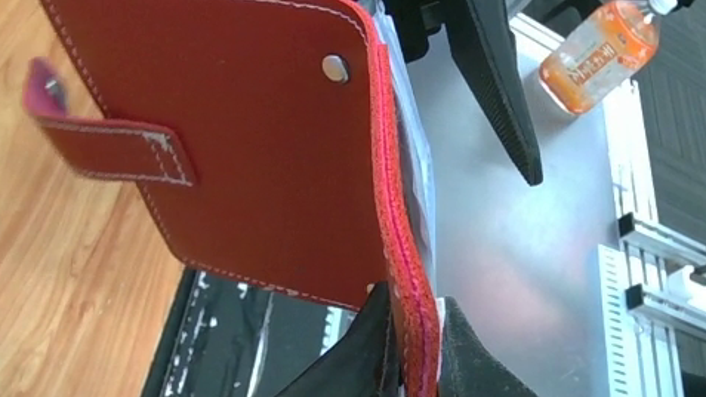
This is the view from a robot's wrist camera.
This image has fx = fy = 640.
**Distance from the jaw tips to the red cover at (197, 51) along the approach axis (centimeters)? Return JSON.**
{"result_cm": 2.6}

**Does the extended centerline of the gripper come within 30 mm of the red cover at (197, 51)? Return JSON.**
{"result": false}

